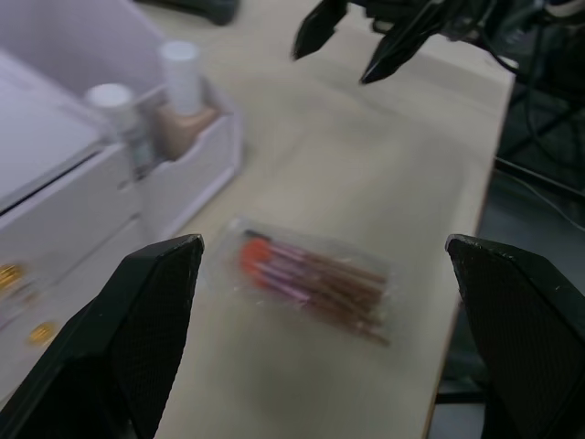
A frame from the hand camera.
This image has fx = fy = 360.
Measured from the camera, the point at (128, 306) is 6.2 cm away.
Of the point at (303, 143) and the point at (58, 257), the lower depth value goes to the point at (58, 257).
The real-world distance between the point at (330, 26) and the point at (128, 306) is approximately 31.7 cm.
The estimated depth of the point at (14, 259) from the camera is 15.3 cm.
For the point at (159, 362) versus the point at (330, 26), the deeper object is the point at (330, 26).
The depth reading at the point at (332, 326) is 25.2 cm.
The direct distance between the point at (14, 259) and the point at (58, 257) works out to 2.3 cm.
